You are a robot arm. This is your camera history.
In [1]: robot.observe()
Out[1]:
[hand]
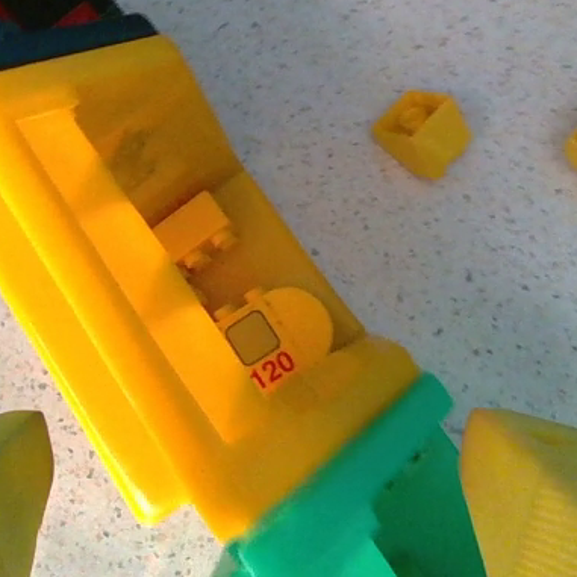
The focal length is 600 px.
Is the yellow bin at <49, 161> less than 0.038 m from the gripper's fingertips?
no

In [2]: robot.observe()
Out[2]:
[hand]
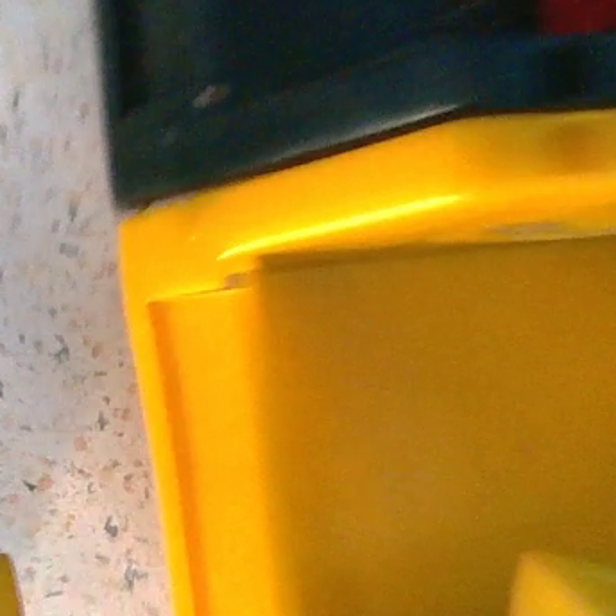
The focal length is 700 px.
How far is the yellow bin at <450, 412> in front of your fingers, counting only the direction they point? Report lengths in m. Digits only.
0.070

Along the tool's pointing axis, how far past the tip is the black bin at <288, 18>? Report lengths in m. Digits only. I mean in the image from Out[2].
0.106

